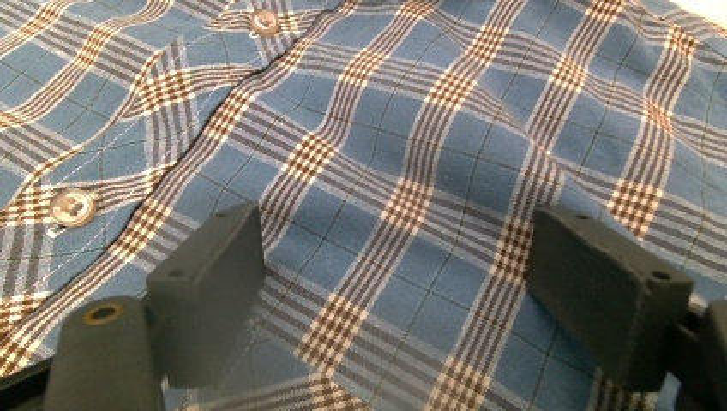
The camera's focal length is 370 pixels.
* **depth of the point at (288, 110):** 5.2 inches
* **depth to the point at (451, 91):** 4.8 inches
* **the point at (510, 151) depth value:** 4.1 inches
* **the point at (76, 249) range from camera:** 4.1 inches
